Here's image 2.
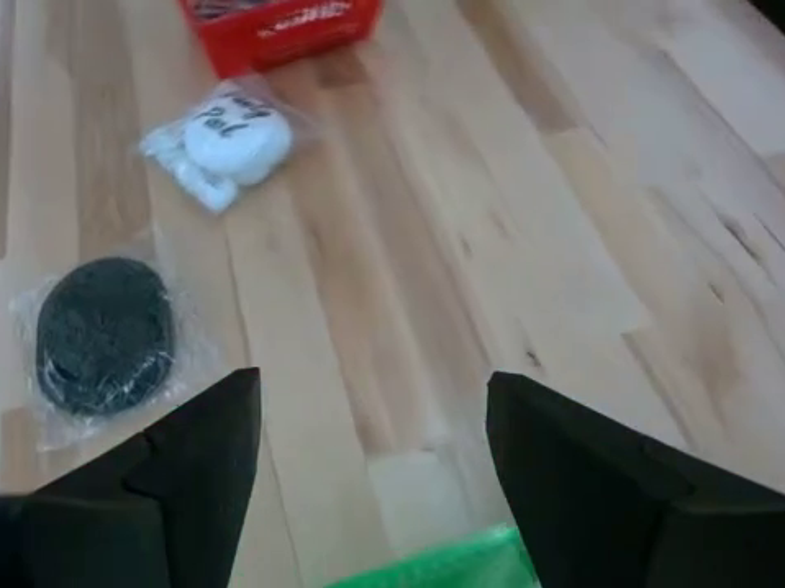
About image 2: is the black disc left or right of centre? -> left
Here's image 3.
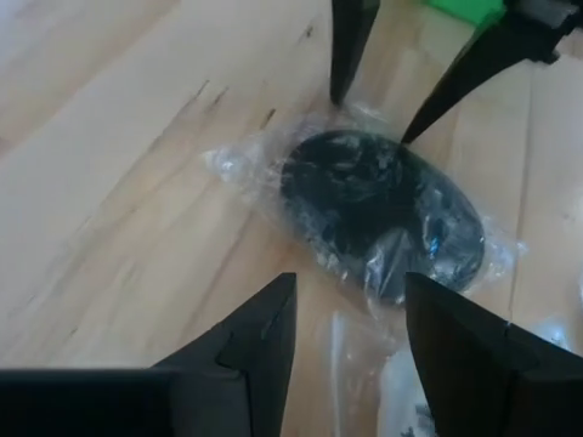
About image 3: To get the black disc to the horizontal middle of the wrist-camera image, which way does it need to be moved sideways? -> left
